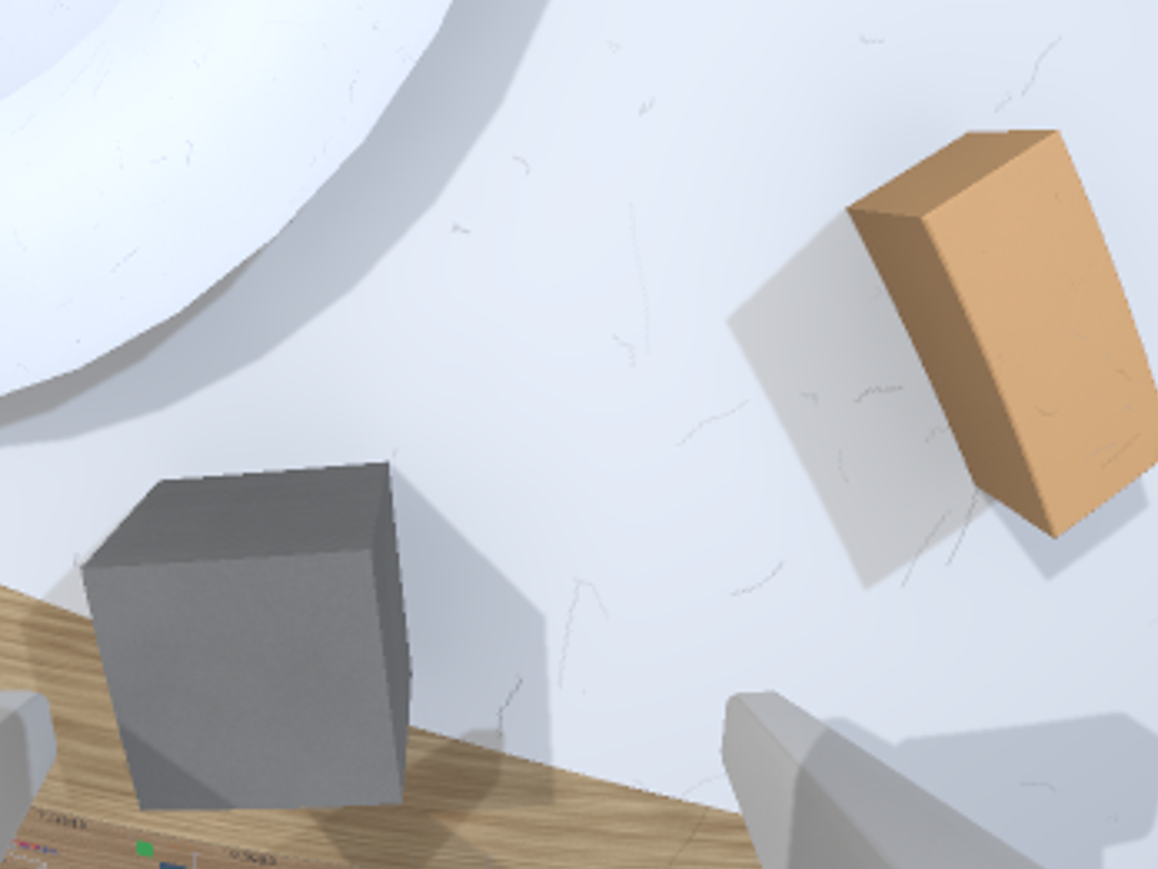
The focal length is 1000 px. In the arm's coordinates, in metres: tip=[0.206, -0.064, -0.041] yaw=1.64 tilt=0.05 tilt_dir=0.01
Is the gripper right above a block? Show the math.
Block: at (1019, 321)
Spot straight below the gripper: (383, 713)
Gap right in the image ~ 0.098 m
Gap up in the image ~ 0.055 m
Image right, in the arm's axes = (cos(yaw), sin(yaw)) = (cos(1.64), sin(1.64)) = (-0.069, 0.998)
Image up, in the arm's axes = (-sin(yaw), cos(yaw)) = (-0.998, -0.069)
Move = gap right * image right + gap up * image up = 0.098 * (-0.069, 0.998) + 0.055 * (-0.998, -0.069) = (-0.062, 0.094) m
Target = tip + move = (0.206, -0.064) + (-0.062, 0.094) = (0.144, 0.030) m
Distance to move = sqrt((-0.062)**2 + 0.094**2) = 0.113 m
Lined up (within 0.02 m)? 0.113 >= 0.02, so no
